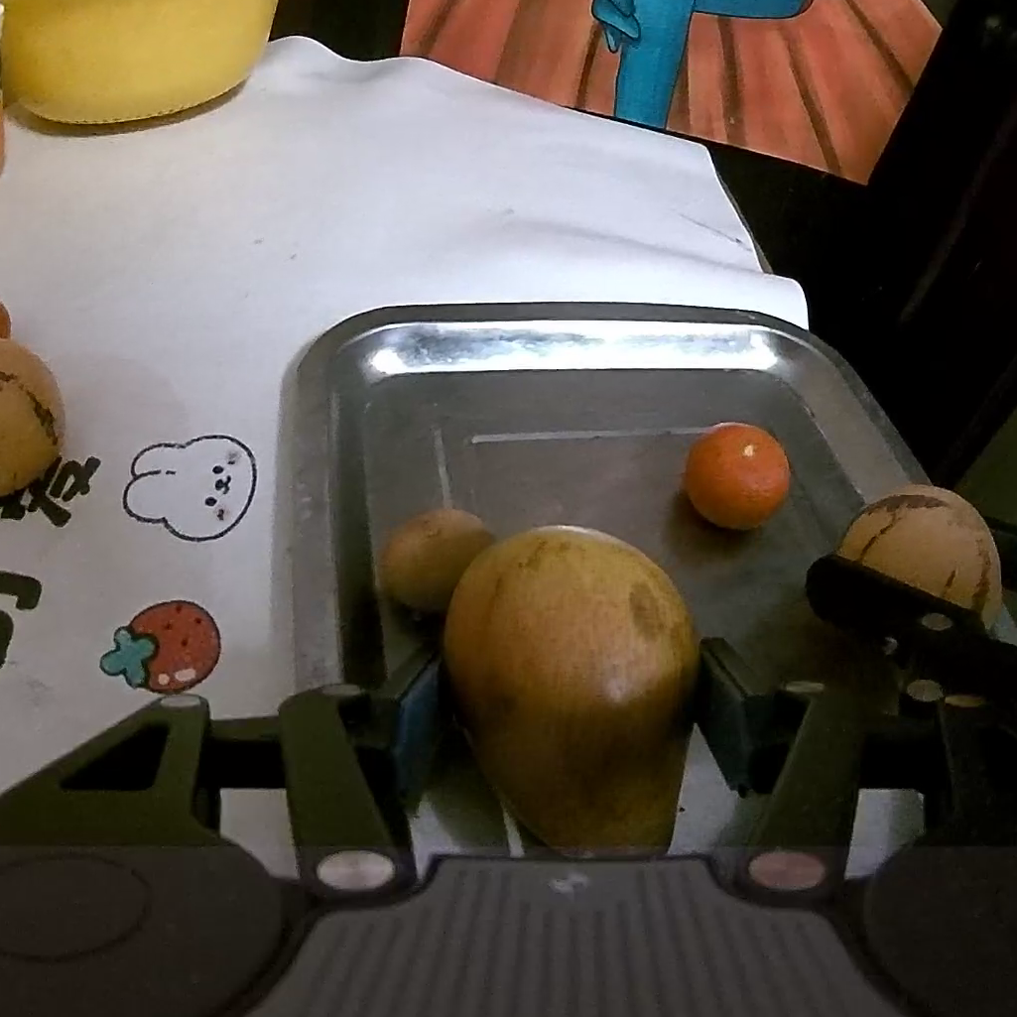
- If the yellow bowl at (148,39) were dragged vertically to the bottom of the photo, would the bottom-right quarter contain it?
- no
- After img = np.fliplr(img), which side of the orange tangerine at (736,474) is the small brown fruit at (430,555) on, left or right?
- right
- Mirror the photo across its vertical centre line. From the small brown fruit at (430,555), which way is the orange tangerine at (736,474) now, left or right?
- left
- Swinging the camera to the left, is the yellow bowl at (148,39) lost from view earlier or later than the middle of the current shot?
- later
